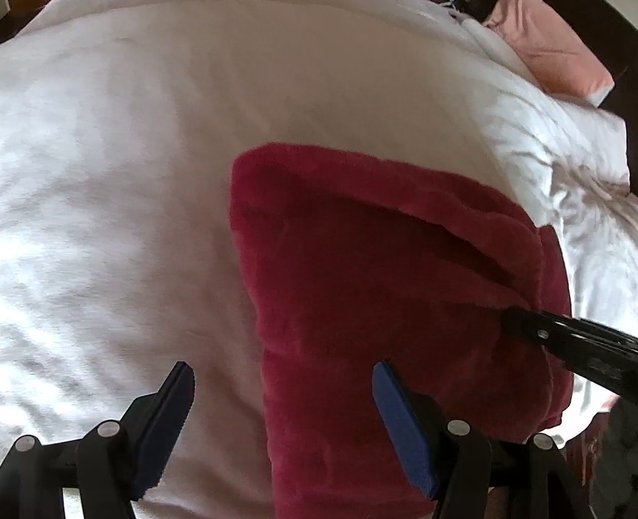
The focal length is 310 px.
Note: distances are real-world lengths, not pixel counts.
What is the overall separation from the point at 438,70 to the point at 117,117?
18.22 inches

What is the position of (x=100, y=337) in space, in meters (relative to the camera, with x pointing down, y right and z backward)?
(0.061, -0.176, -0.206)

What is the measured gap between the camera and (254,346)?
0.237 meters

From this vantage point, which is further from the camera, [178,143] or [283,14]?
[283,14]

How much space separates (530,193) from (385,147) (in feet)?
0.843

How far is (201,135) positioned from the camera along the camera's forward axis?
0.897 feet

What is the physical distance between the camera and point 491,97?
450 mm

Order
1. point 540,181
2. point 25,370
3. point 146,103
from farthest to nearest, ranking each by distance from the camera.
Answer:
point 540,181 → point 146,103 → point 25,370

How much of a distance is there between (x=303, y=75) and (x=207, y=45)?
0.124 metres

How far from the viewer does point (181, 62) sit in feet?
0.935

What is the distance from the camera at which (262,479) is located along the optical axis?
0.664ft

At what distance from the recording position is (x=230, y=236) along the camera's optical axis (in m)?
0.260

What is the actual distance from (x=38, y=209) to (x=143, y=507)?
0.947 feet

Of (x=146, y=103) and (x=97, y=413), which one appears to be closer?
(x=97, y=413)

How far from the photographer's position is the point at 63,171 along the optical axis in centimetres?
22.6

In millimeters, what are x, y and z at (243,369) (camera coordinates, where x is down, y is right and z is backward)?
(84, -57, -229)

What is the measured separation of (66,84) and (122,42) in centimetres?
9.2

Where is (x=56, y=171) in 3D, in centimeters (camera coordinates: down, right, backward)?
(-9.4, -25.4, -22.4)

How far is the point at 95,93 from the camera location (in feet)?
0.820

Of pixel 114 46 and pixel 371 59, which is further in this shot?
pixel 371 59

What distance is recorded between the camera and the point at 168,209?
9.91 inches

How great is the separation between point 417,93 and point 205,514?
0.521 m

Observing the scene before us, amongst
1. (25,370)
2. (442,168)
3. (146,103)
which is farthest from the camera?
(442,168)
